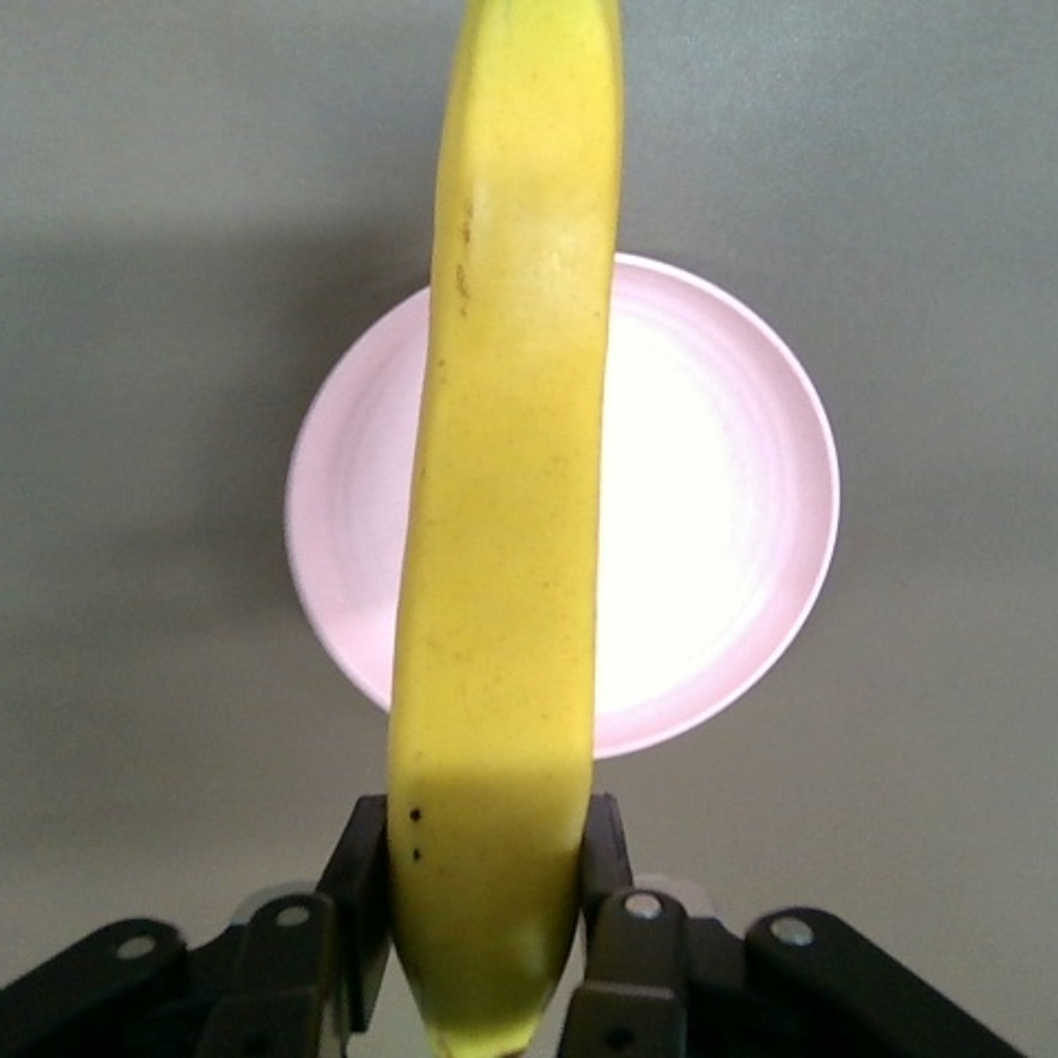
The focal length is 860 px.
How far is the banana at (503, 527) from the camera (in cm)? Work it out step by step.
Physical span ~ 3.0 cm
Edge pixels: (410, 523), (595, 532)
Span in pixels = sqrt((595 - 410)**2 + (532 - 523)**2) = 185 px
Depth = focal length * physical span / span in pixels = 860 * 3.0 / 185 = 13.9 cm
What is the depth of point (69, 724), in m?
0.349
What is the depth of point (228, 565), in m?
0.325
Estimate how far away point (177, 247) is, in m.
0.279
